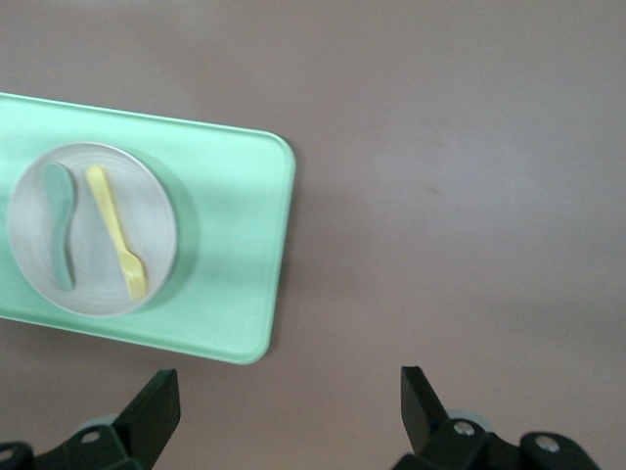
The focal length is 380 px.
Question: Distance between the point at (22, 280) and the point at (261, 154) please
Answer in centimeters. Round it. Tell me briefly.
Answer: Around 34 cm.

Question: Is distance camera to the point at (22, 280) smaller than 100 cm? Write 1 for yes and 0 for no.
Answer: 1

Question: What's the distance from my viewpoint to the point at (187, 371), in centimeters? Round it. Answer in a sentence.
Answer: I'd say 46 cm.

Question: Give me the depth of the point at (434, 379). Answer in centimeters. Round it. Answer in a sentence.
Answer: I'd say 44 cm.

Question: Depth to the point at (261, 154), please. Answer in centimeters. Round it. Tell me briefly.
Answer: Somewhere near 42 cm.

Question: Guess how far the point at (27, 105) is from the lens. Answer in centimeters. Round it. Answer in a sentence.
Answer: Its depth is about 43 cm.

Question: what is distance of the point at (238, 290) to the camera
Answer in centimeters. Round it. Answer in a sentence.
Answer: The point at (238, 290) sits about 44 cm away.

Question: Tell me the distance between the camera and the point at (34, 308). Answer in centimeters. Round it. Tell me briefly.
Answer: Maybe 46 cm.

